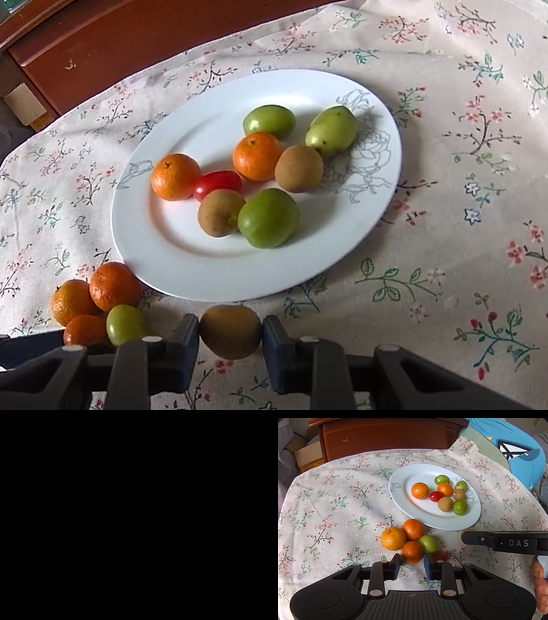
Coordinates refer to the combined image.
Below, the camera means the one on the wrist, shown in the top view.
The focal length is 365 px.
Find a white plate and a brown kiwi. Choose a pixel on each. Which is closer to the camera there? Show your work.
White plate: pixel (332, 261), depth ≈ 17.1 cm
Brown kiwi: pixel (229, 330), depth ≈ 13.5 cm
Compare the depths: 13.5 < 17.1
Answer: brown kiwi
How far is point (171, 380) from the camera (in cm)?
9.6
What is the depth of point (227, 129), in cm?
27.7
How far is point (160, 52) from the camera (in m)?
0.369
